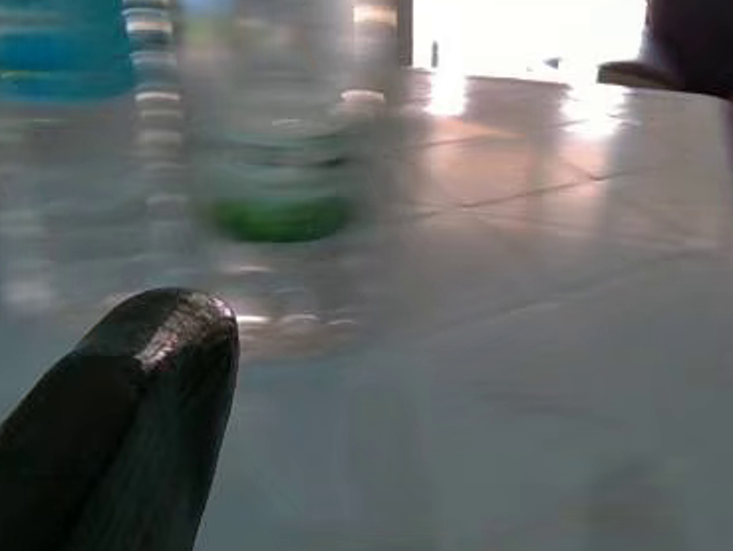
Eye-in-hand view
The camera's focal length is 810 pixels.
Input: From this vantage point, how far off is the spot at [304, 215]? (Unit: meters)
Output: 0.278 m
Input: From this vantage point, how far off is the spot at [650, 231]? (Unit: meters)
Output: 0.471 m
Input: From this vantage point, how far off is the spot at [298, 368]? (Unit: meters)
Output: 0.296 m
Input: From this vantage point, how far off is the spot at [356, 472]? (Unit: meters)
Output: 0.251 m
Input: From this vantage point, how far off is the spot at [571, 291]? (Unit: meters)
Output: 0.383 m
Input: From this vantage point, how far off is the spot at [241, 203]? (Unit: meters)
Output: 0.267 m
